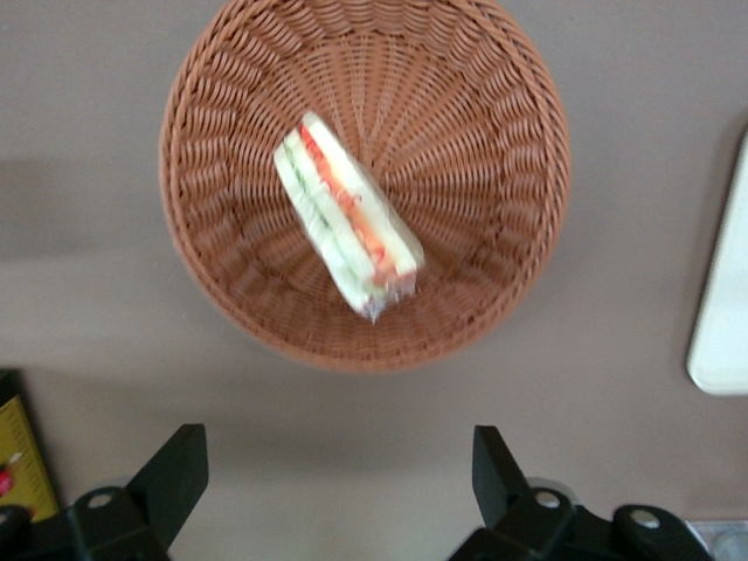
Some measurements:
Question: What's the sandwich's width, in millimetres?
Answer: about 57 millimetres

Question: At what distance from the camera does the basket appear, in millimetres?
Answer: about 355 millimetres

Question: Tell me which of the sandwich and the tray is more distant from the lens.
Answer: the tray

